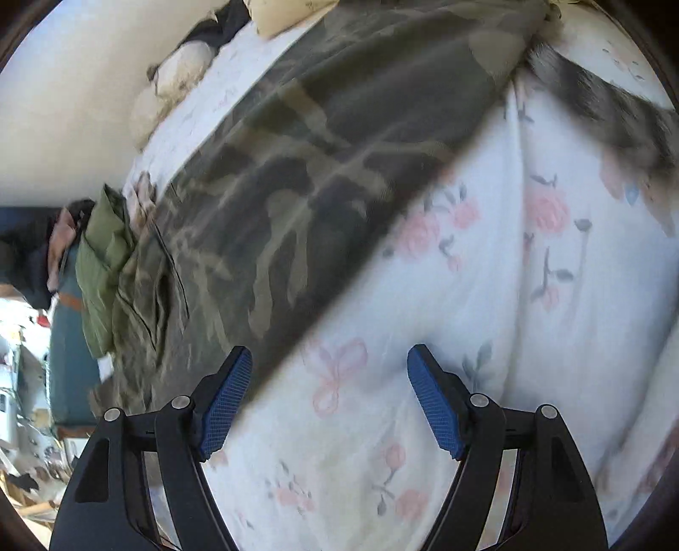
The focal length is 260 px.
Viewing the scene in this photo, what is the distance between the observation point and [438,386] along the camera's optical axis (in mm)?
74

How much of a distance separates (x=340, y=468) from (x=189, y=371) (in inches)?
5.96

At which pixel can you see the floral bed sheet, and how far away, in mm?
(467, 339), 86 mm

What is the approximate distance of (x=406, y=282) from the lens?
105 millimetres

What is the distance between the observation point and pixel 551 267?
69 millimetres

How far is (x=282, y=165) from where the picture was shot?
0.160 m

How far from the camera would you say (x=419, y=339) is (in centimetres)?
9.7

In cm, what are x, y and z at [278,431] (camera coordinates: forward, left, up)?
(13.4, 3.0, -8.8)

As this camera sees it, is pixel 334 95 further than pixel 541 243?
Yes

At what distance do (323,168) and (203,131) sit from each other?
277 millimetres

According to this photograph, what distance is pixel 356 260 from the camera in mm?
120

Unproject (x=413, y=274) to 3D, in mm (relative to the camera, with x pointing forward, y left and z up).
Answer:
(104, -35, 3)

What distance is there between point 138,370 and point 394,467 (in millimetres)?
382

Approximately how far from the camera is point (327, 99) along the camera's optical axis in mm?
153

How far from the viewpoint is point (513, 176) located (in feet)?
0.267

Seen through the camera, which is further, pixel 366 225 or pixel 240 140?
pixel 240 140

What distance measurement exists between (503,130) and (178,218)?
282 mm

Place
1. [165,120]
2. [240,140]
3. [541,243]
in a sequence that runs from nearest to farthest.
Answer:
[541,243] → [240,140] → [165,120]
